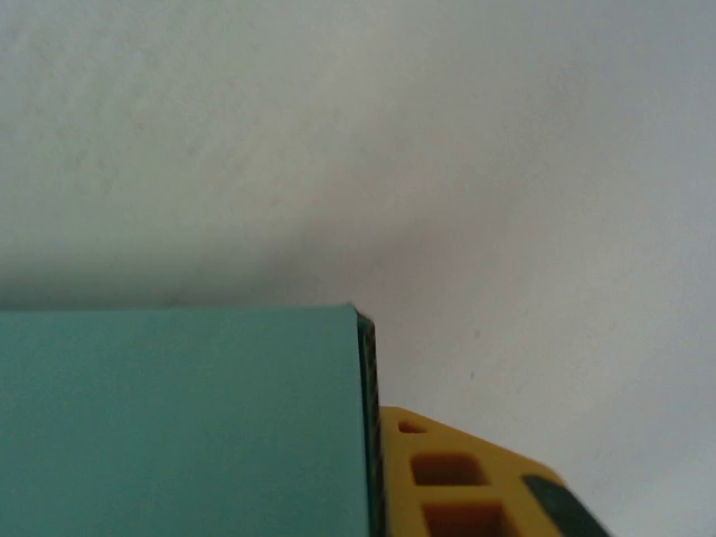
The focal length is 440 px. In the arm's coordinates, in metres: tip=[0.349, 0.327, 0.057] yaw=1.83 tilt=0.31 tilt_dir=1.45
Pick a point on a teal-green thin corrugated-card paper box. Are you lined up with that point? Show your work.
Teal-green thin corrugated-card paper box: at (170, 422)
Spot straight below the gripper: (326, 328)
Gap right in the image ≈ -0.032 m
Gap up in the image ≈ 0.028 m (measured parallel to the ground, though from here the point appears below the landing spot)
Image right, in the arm's axes = (cos(yaw), sin(yaw)) = (cos(1.83), sin(1.83)) = (-0.256, 0.967)
Image up, in the arm's axes = (-sin(yaw), cos(yaw)) = (-0.967, -0.256)
Move = gap right × image right + gap up × image up = -0.032 × (-0.256, 0.967) + 0.028 × (-0.967, -0.256) = (-0.019, -0.038) m
Target = tip + move = (0.349, 0.327) + (-0.019, -0.038) = (0.330, 0.289) m
Distance to move = √((-0.019)² + (-0.038)²) = 0.042 m
Lined up (within 0.02 m)? 0.042 ≥ 0.02, so no
